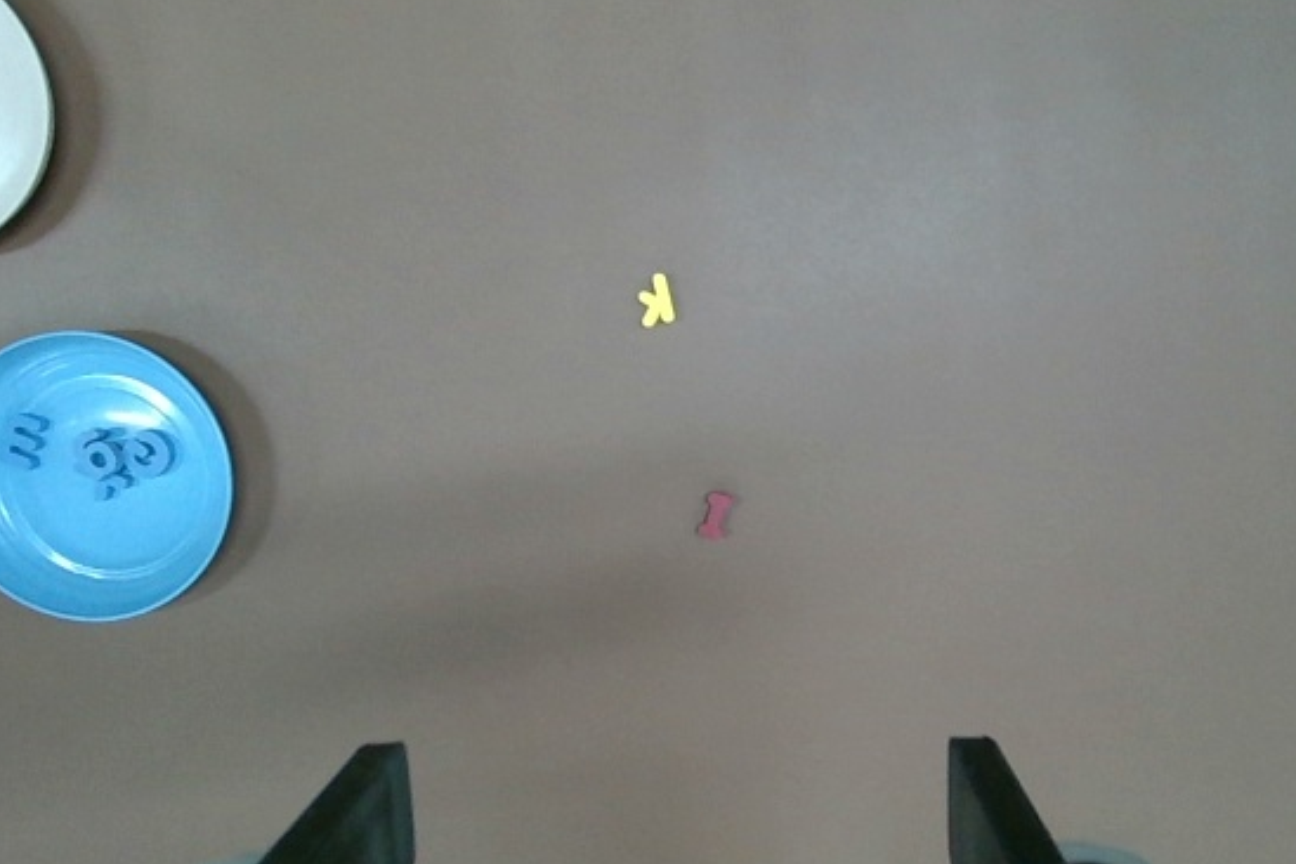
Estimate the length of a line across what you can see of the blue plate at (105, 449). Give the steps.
Physical span ≈ 19.4 cm
Edges: (107, 336), (107, 619)
Span in the image = 619 − 336 = 283 px
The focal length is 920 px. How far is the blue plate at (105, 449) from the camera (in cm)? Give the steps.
Distance = focal length × physical span ÷ span in the image = 920 × 19.4 ÷ 283 = 63.1 cm
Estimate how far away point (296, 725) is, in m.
0.653
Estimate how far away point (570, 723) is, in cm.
65.2
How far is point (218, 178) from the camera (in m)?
0.612
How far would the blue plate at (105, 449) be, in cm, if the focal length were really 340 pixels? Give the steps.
Distance = focal length × physical span ÷ span in the image = 340 × 19.4 ÷ 283 = 23.3 cm
